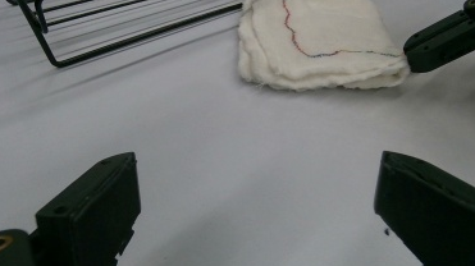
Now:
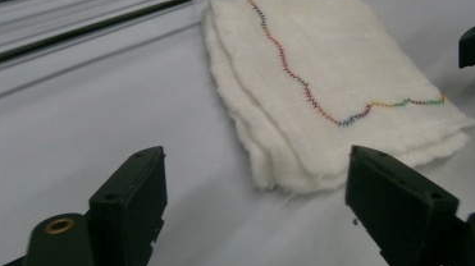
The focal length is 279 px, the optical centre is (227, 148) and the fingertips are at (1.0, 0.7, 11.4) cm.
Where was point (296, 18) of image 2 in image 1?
[310, 3]
